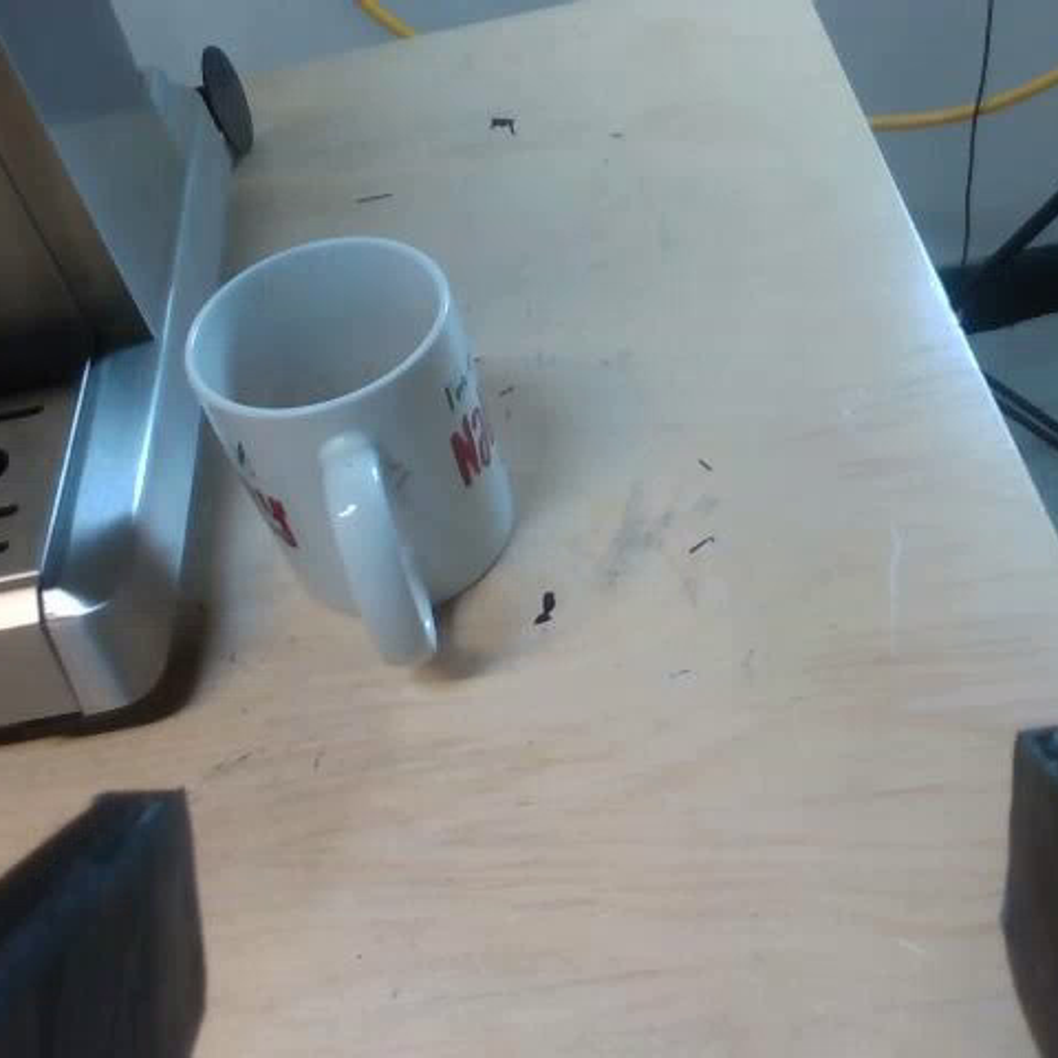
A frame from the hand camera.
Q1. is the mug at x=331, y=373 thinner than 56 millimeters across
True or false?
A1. false

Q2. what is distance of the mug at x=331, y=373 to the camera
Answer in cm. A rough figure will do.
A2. That's 45 centimeters.

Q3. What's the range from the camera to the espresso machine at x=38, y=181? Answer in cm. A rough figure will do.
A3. 44 centimeters.

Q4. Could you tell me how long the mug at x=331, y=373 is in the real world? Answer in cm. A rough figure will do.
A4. Around 12 centimeters long.

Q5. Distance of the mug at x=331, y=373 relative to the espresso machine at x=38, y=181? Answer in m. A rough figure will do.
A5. Best guess: 0.11 meters.

